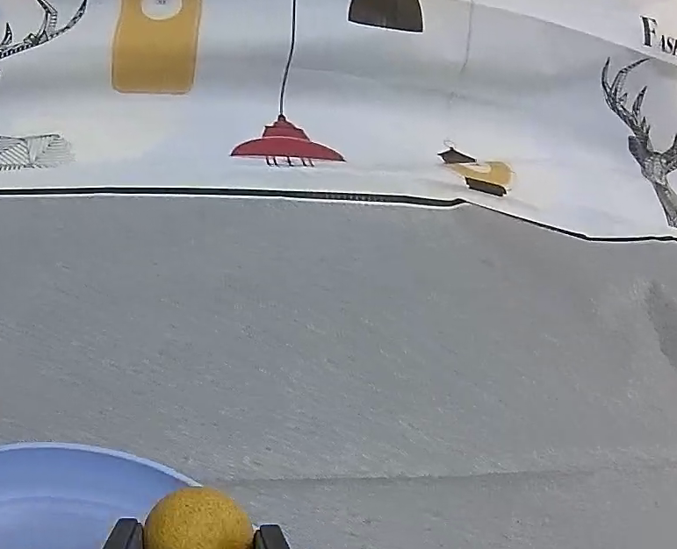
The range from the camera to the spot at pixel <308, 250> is 0.390m.
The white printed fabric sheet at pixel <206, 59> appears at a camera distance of 0.465m.
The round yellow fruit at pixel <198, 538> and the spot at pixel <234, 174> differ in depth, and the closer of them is the round yellow fruit at pixel <198, 538>.
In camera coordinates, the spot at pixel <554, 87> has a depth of 0.532m.
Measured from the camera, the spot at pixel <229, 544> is 0.127m away.
